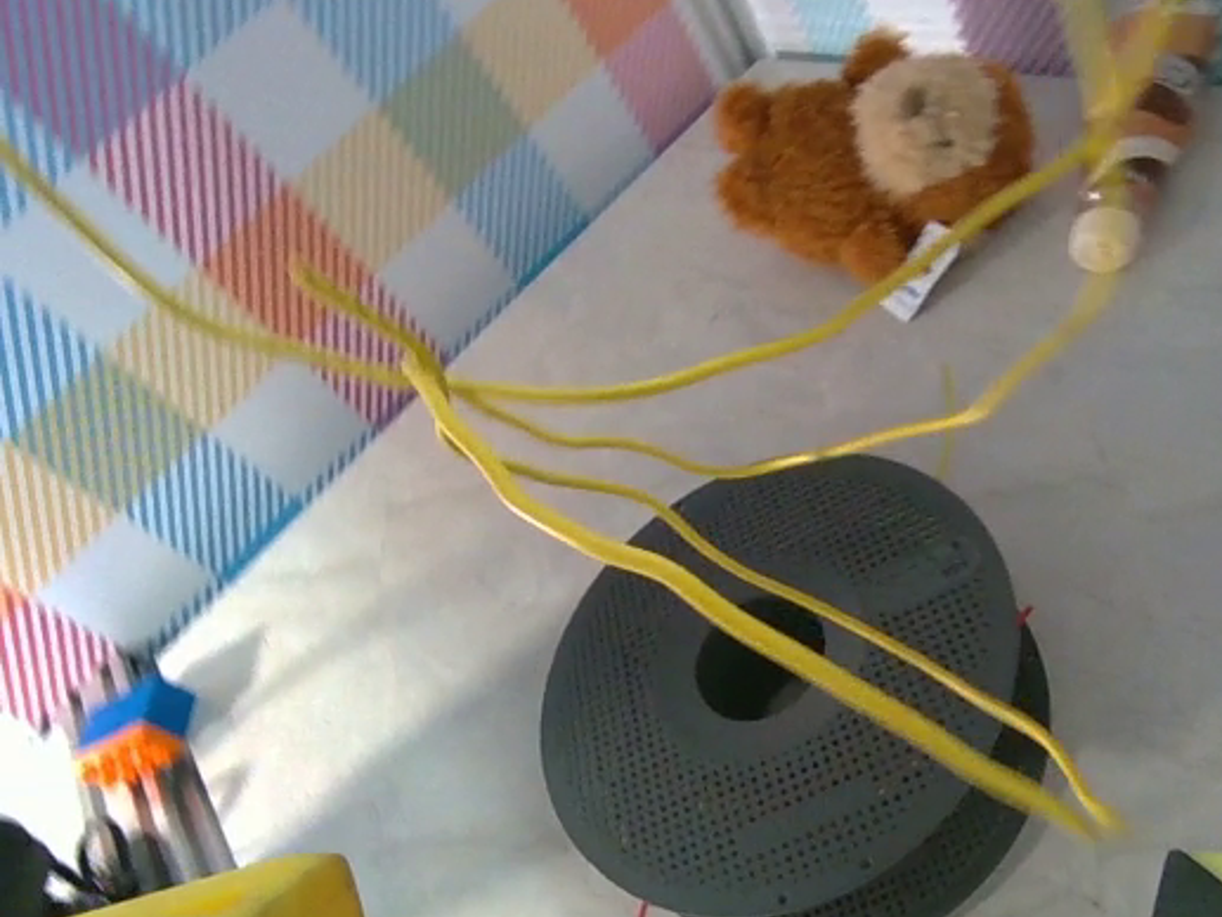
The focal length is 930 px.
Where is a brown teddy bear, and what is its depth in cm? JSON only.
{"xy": [847, 161], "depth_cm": 52.8}
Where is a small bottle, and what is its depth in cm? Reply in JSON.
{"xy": [1121, 190], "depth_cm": 46.9}
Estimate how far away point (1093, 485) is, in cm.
41.7
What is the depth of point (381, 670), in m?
0.567
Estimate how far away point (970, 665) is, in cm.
31.8
